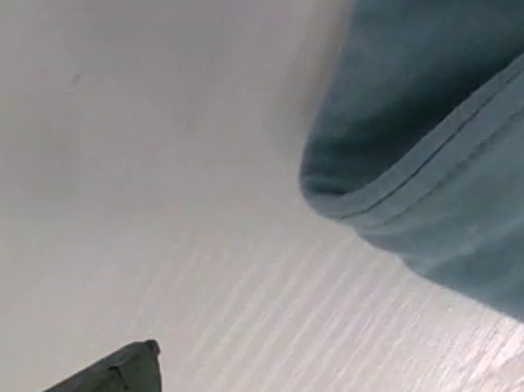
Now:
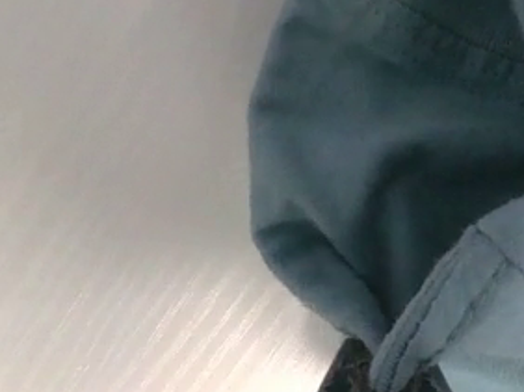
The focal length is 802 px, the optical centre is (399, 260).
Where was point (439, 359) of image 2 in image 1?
moved
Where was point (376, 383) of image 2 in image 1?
on the gripper
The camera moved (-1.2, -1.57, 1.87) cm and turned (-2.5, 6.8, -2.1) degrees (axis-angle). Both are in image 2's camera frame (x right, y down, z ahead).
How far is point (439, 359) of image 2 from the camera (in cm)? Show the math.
In image 1: it moved, so can't triangulate
Estimated depth ≈ 15.2 cm
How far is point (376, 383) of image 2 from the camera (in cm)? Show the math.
In image 1: it moves with the camera, so can't triangulate
Estimated depth ≈ 12.0 cm
